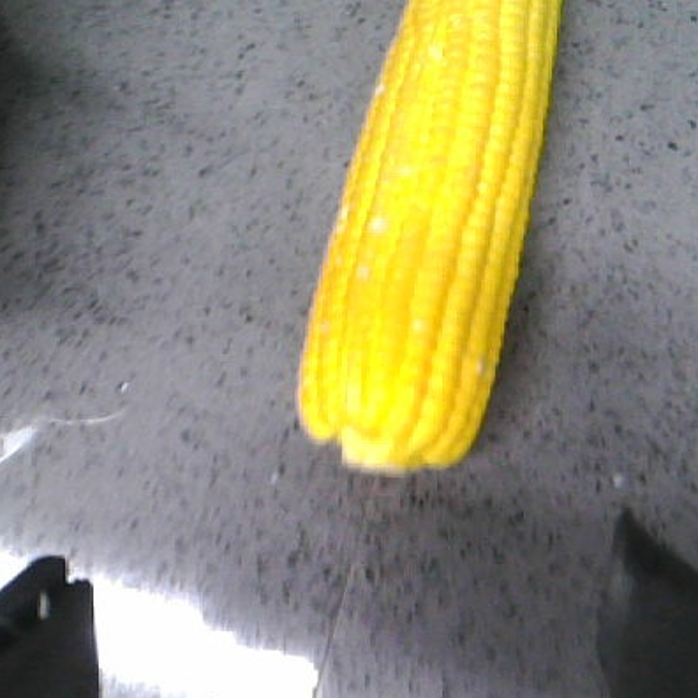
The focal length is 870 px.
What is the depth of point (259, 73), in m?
0.274
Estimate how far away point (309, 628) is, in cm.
24.6
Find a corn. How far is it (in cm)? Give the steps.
Pixel: (422, 267)
Opposite edges: (345, 193), (521, 234)
Size in the image = √((521 - 345)² + (234 - 193)²) = 181 px
Actual size ≈ 4.8 cm
Depth = focal length × actual size / size in the image = 870 × 4.8 / 181 = 23.1 cm
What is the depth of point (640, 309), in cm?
25.9
